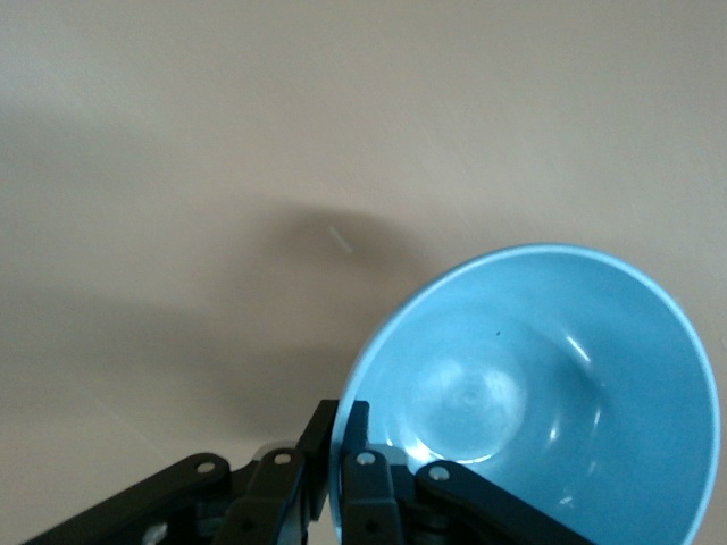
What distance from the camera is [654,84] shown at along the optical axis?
0.797 feet

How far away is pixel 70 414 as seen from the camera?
0.219m

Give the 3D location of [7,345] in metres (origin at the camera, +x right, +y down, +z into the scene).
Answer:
(-0.169, 0.032, 0.205)

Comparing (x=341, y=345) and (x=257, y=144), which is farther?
(x=341, y=345)

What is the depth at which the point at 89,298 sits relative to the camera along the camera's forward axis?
8.16 inches

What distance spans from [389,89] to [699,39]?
18.0cm

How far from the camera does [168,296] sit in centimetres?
21.5

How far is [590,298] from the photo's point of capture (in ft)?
0.548

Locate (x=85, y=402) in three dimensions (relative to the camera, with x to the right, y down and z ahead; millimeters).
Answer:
(-141, 63, 219)

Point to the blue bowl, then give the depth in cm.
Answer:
(534, 386), 19.7 cm

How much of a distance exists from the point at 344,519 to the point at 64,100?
0.201 m

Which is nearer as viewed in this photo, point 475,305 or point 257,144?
point 475,305

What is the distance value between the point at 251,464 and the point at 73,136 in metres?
0.164

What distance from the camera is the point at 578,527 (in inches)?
6.94

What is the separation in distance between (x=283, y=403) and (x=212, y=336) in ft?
0.177

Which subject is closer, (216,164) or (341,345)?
(216,164)

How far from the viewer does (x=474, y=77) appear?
0.724 ft

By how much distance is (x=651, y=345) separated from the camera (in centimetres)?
16.5
